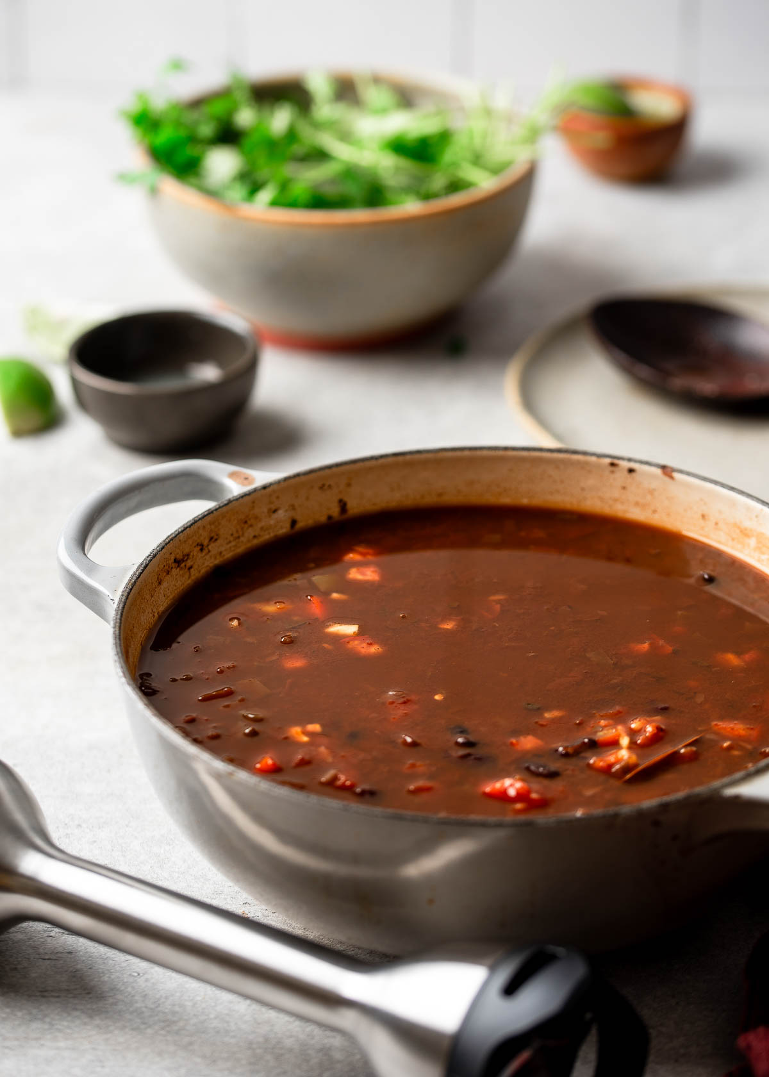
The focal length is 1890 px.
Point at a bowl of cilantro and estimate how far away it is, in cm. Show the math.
Pixel: (337, 198)
Edges: (124, 175), (528, 201)
Size in pixels = √((528 − 124)² + (201 − 175)²) = 405 px
True size ≈ 21.7 cm
Distance = focal length × true size ÷ size in pixels = 1890 × 21.7 ÷ 405 = 101.3 cm
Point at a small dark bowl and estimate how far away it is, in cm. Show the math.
Pixel: (164, 377)
Edges: (74, 386), (254, 368)
Size in pixels = √((254 − 74)² + (386 − 368)²) = 181 px
True size ≈ 9.2 cm
Distance = focal length × true size ÷ size in pixels = 1890 × 9.2 ÷ 181 = 96.1 cm
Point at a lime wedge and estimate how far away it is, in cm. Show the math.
Pixel: (599, 98)
Edges: (566, 90), (634, 110)
Size in pixels = √((634 − 566)² + (110 − 90)²) = 71 px
True size ≈ 4.6 cm
Distance = focal length × true size ÷ size in pixels = 1890 × 4.6 ÷ 71 = 122.5 cm
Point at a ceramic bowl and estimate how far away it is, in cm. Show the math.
Pixel: (343, 248)
Edges: (175, 261), (515, 235)
Size in pixels = √((515 − 175)² + (261 − 235)²) = 341 px
True size ≈ 17.7 cm
Distance = focal length × true size ÷ size in pixels = 1890 × 17.7 ÷ 341 = 98.1 cm
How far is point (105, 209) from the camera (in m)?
1.21
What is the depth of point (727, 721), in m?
0.68
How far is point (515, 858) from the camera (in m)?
0.61
